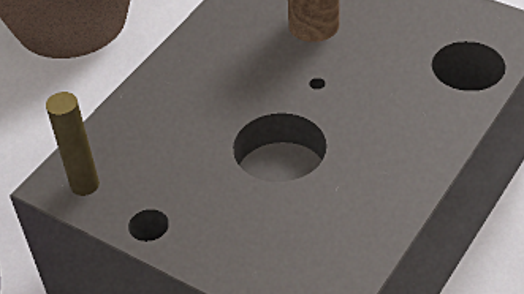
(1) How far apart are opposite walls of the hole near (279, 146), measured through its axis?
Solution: 2.9 centimeters
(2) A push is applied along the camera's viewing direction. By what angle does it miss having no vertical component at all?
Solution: 47 degrees
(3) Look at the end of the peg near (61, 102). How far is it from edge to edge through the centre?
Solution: 0.9 centimeters
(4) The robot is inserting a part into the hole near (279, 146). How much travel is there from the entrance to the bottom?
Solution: 1.4 centimeters
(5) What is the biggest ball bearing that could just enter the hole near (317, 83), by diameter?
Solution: 0.5 centimeters
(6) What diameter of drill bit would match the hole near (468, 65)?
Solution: 2.4 centimeters
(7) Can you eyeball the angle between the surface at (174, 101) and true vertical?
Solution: 90 degrees
